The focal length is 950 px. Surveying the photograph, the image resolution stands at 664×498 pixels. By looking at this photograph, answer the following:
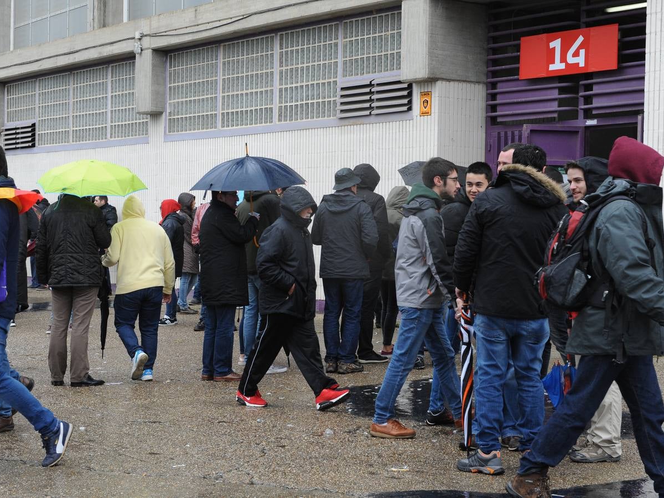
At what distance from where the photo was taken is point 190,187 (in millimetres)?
17699

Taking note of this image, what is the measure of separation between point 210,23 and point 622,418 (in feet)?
37.6

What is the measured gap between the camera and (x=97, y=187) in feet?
27.2

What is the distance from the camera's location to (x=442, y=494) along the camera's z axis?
527 centimetres

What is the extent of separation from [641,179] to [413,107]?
8767 millimetres

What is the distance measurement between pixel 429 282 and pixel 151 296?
3263 millimetres

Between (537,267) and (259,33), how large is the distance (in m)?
11.4

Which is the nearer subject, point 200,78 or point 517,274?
point 517,274

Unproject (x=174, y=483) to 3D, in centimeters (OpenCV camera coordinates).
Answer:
(-92, 136, 551)

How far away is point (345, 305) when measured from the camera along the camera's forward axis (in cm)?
927

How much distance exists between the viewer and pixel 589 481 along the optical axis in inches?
218

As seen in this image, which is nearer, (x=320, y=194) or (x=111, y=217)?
(x=111, y=217)

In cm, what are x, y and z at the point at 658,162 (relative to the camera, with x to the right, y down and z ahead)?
(172, -46, 501)

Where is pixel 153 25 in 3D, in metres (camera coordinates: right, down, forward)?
(-3.33, -4.17, 17.70)

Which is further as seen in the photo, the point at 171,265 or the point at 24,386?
the point at 171,265

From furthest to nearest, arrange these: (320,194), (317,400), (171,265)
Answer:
(320,194)
(171,265)
(317,400)

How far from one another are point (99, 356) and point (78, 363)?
1.94m

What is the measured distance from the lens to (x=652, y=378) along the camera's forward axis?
4.92 meters

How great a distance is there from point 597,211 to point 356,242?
14.4ft

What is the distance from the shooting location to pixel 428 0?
13073mm

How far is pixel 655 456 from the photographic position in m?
4.87

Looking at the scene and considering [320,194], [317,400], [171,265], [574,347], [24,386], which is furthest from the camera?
[320,194]

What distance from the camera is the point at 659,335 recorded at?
4.83 m
